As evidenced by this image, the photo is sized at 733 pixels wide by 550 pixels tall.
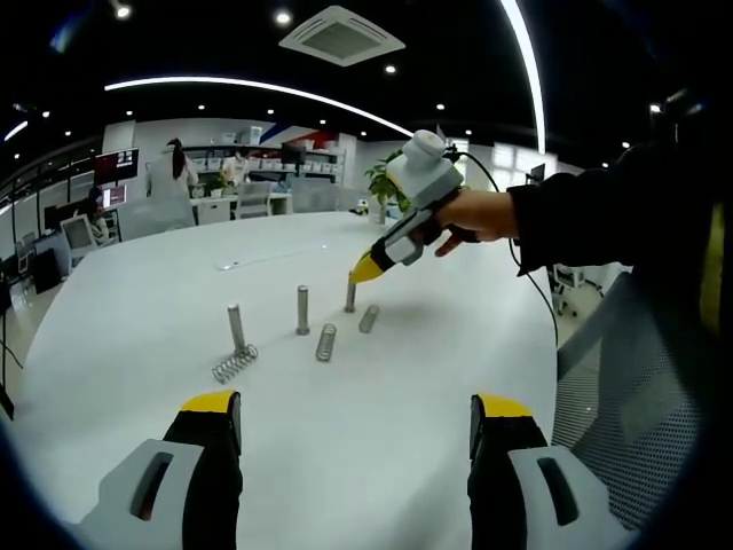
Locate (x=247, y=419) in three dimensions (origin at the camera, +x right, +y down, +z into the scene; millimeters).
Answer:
(-89, 107, 156)

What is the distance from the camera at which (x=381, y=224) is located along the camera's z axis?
3.527ft

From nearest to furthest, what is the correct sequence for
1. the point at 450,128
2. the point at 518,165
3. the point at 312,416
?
the point at 312,416 < the point at 518,165 < the point at 450,128

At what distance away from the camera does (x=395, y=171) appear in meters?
0.242

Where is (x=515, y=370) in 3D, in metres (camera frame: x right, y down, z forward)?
(0.187, 0.103, 0.234)

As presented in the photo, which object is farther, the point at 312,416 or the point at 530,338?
the point at 530,338

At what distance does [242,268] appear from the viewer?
1.478ft

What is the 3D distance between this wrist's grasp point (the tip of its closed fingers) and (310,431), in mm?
80

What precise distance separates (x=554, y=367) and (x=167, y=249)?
902mm

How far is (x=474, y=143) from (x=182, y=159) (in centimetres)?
608.4

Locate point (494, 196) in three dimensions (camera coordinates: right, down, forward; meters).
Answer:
(0.148, -0.098, 0.226)

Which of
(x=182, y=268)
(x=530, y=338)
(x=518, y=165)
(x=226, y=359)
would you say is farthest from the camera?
(x=518, y=165)

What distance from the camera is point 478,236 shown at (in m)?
0.268

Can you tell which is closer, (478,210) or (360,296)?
(478,210)

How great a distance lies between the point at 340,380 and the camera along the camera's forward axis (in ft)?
0.703

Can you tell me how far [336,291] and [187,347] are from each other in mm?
244

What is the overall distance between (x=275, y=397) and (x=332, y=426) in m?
0.057

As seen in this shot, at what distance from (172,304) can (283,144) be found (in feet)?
14.099

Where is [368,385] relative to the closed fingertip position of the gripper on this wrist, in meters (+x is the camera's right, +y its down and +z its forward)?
(0.004, 0.035, 0.097)

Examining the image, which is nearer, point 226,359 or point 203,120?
point 226,359

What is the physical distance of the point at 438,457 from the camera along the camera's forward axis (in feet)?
0.463

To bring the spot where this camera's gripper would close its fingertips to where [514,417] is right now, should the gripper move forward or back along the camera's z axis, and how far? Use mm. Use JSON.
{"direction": "back", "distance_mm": 40}

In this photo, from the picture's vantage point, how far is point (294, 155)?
3772 millimetres

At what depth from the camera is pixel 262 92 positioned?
353.4cm

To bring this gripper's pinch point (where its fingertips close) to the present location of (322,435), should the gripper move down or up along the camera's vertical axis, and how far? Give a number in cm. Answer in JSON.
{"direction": "down", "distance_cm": 5.5}

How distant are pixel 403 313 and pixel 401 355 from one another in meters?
0.100

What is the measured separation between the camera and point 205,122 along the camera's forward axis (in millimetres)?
3597
